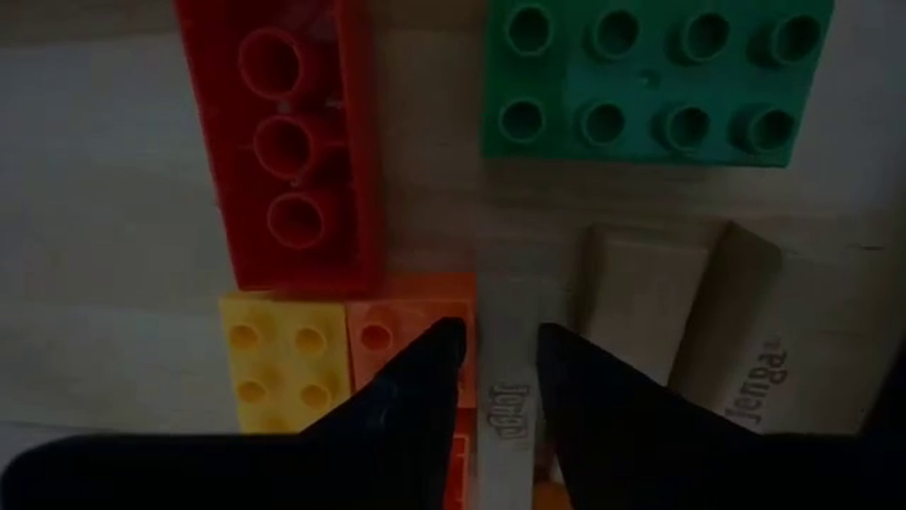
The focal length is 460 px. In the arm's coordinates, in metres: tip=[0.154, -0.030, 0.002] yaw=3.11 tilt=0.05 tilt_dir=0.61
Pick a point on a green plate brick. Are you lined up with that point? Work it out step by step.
Green plate brick: at (630, 80)
Where the gripper would land: (500, 309)
Offset right in the image ≈ 0.021 m
Offset up in the image ≈ 0.057 m
Image right, in the arm's axes = (cos(yaw), sin(yaw)) = (cos(3.11), sin(3.11)) = (-1.000, 0.032)
Image up, in the arm's axes = (-sin(yaw), cos(yaw)) = (-0.032, -1.000)
Move = offset right * image right + offset up * image up = 0.021 * (-1.000, 0.032) + 0.057 * (-0.032, -1.000) = (-0.023, -0.056) m
Target = tip + move = (0.154, -0.030) + (-0.023, -0.056) = (0.131, -0.086) m
Length of the move = sqrt((-0.023)^2 + (-0.056)^2) = 0.061 m
Lined up (within 0.02 m)? 0.061 >= 0.02, so no
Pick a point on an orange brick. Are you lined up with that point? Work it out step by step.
Orange brick: at (419, 298)
Where the gripper would land: (500, 309)
Offset right in the image ≈ -0.019 m
Offset up in the image ≈ 0.011 m
Image right, in the arm's axes = (cos(yaw), sin(yaw)) = (cos(3.11), sin(3.11)) = (-1.000, 0.032)
Image up, in the arm's axes = (-sin(yaw), cos(yaw)) = (-0.032, -1.000)
Move = offset right * image right + offset up * image up = -0.019 * (-1.000, 0.032) + 0.011 * (-0.032, -1.000) = (0.019, -0.012) m
Target = tip + move = (0.154, -0.030) + (0.019, -0.012) = (0.173, -0.042) m
Length of the move = sqrt(0.019^2 + (-0.012)^2) = 0.022 m
Lined up (within 0.02 m)? 0.022 >= 0.02, so no
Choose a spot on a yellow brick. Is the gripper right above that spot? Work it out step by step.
Yellow brick: at (288, 342)
Where the gripper would land: (500, 309)
Offset right in the image ≈ -0.047 m
Offset up in the image ≈ 0.004 m
Image right, in the arm's axes = (cos(yaw), sin(yaw)) = (cos(3.11), sin(3.11)) = (-1.000, 0.032)
Image up, in the arm's axes = (-sin(yaw), cos(yaw)) = (-0.032, -1.000)
Move = offset right * image right + offset up * image up = -0.047 * (-1.000, 0.032) + 0.004 * (-0.032, -1.000) = (0.047, -0.006) m
Target = tip + move = (0.154, -0.030) + (0.047, -0.006) = (0.201, -0.036) m
Length of the move = sqrt(0.047^2 + (-0.006)^2) = 0.047 m
Lined up (within 0.02 m)? 0.047 >= 0.02, so no
